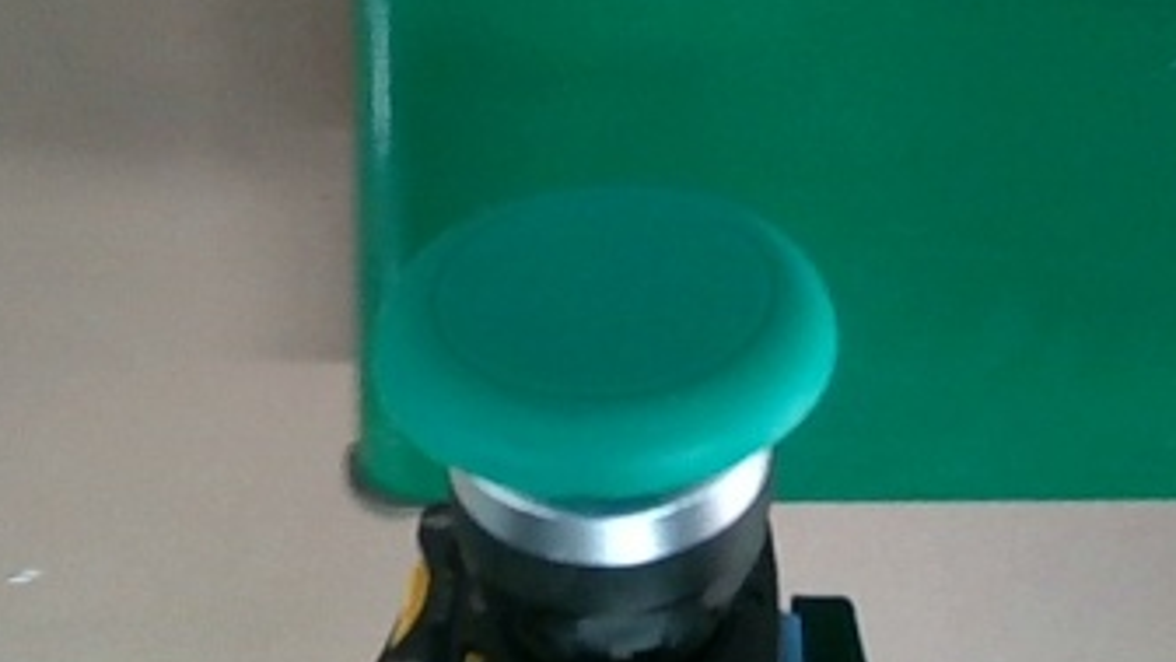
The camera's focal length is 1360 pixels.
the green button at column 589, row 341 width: 39 mm
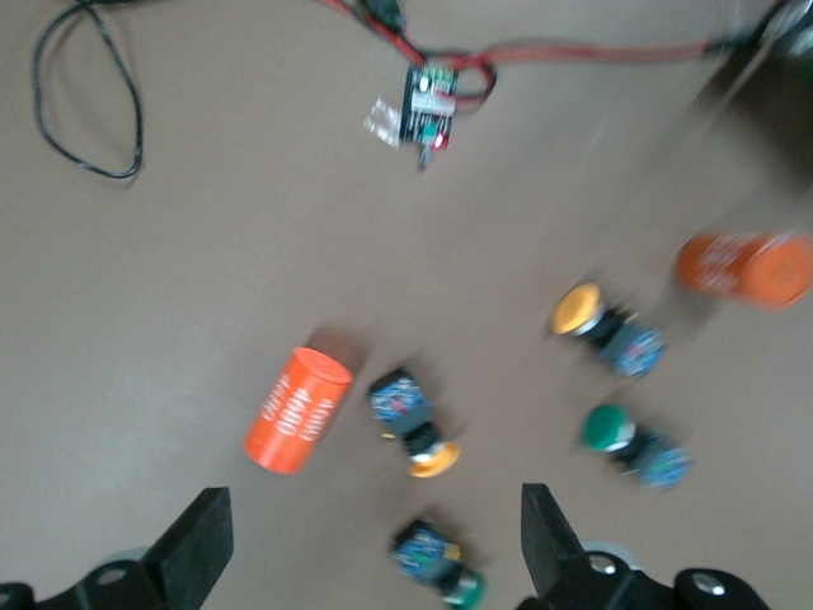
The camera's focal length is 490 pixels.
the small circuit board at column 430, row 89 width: 36 mm
